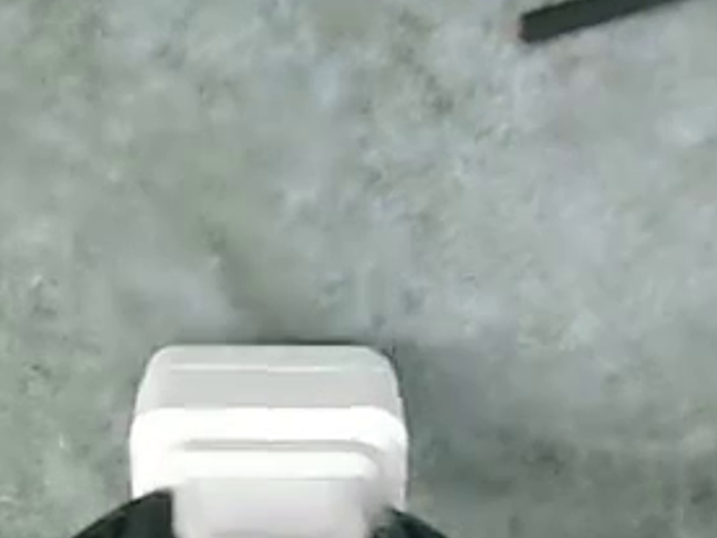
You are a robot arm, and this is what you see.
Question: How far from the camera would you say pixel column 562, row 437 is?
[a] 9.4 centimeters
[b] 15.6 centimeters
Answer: [b]

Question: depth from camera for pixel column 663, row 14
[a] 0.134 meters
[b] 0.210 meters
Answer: [a]

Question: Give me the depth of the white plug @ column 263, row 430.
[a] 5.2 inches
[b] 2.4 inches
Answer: [a]

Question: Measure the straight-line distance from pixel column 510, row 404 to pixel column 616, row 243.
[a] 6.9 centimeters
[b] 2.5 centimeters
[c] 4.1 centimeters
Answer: [b]

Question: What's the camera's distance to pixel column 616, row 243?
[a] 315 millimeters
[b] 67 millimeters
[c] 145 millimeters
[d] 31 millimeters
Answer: [c]

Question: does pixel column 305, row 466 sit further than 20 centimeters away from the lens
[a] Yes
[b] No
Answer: [b]

